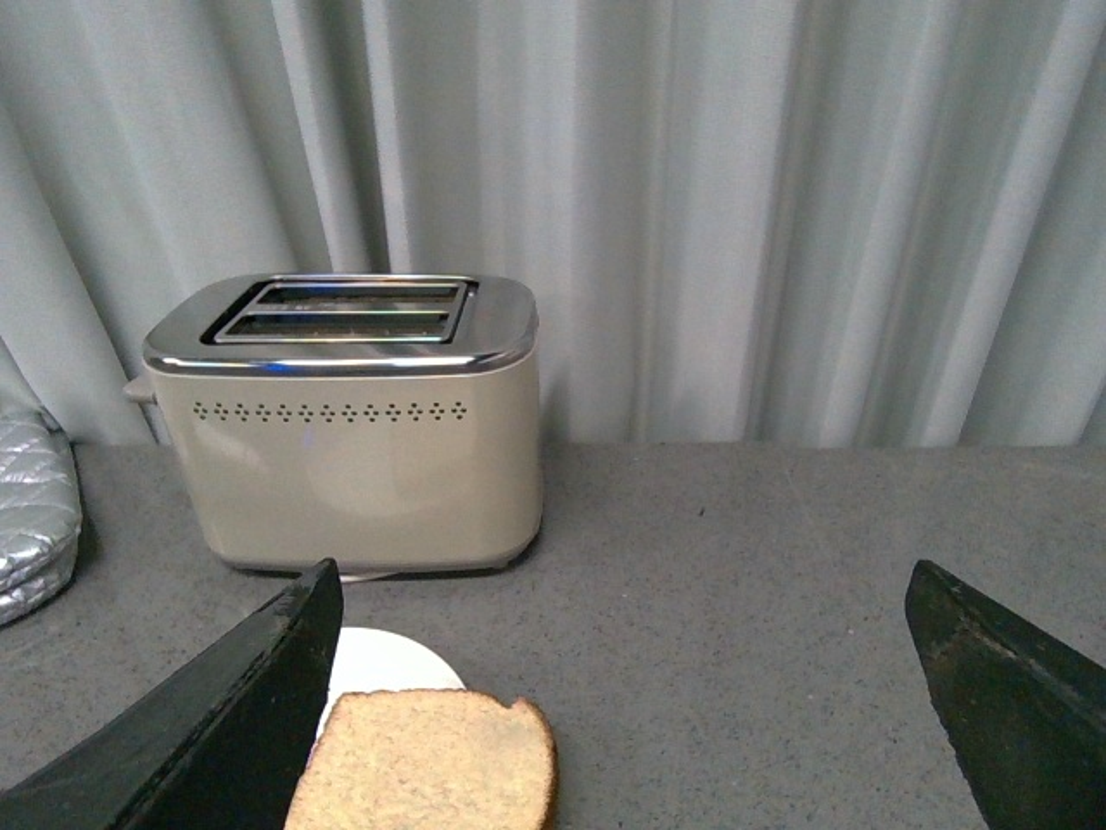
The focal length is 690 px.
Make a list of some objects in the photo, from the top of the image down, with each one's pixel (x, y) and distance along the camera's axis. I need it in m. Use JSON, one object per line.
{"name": "gray curtain", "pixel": [818, 222], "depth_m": 0.603}
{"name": "beige toaster", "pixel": [374, 424], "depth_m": 0.429}
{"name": "silver foil bag", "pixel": [40, 509], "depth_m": 0.514}
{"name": "white plate", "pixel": [365, 659], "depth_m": 0.433}

